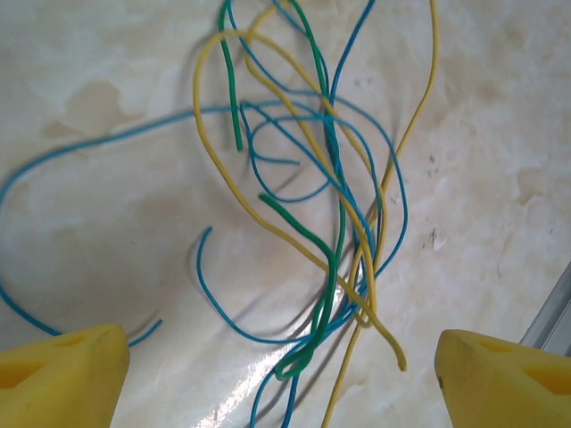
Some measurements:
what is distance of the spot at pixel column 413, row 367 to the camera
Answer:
Around 21.3 cm.
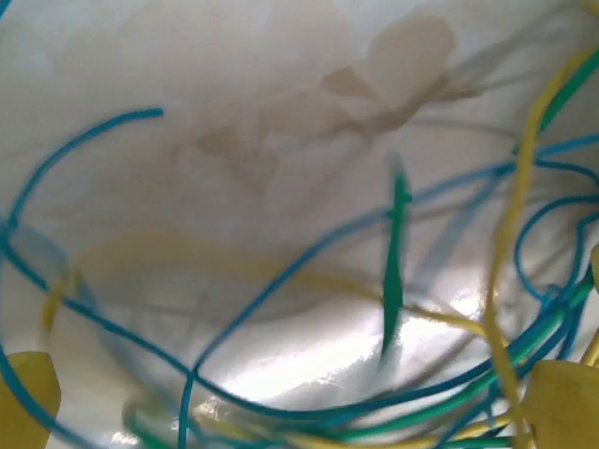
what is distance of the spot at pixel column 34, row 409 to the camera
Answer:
Around 8.8 cm.
